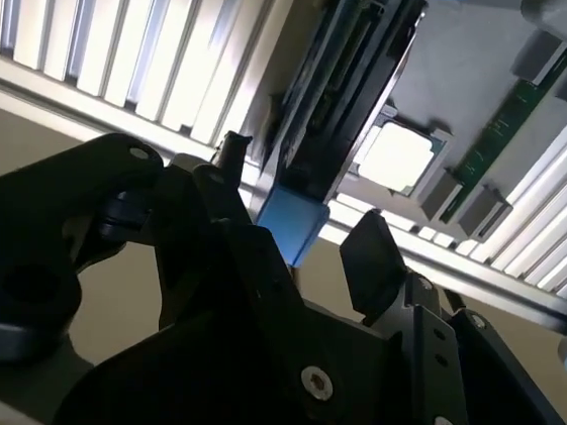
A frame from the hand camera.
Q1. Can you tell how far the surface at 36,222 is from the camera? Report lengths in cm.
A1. It's about 6.8 centimetres away.

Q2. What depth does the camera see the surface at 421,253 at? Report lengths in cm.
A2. It's about 34.5 centimetres away.

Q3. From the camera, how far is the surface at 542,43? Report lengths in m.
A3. I'd say 0.236 metres.

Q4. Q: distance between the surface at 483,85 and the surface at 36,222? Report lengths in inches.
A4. Somewhere around 10.7 inches.

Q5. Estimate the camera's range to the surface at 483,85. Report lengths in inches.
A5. Approximately 10.2 inches.

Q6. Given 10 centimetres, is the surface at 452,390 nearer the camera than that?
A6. Yep.

